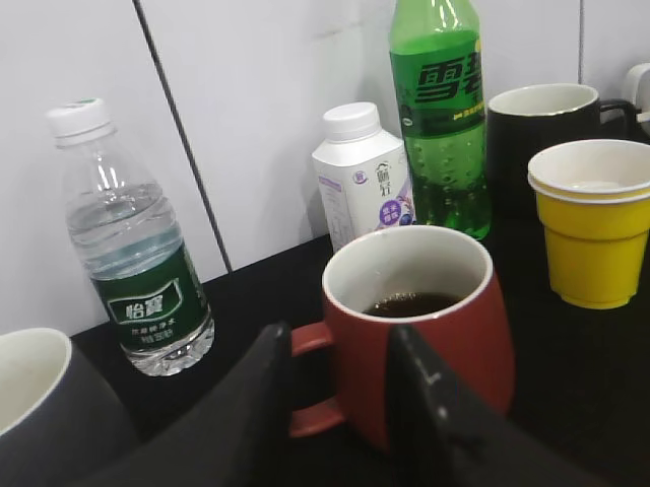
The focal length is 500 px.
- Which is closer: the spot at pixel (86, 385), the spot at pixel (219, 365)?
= spot at pixel (86, 385)
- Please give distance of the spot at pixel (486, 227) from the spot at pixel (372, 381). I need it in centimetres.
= 21.9
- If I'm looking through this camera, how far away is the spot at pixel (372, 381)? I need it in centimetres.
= 21.7
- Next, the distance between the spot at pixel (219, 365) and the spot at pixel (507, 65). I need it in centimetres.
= 38.5
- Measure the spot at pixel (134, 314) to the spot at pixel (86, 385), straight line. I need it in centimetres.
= 8.0
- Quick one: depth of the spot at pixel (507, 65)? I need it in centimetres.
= 48.8
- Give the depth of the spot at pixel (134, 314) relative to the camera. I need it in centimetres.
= 30.2
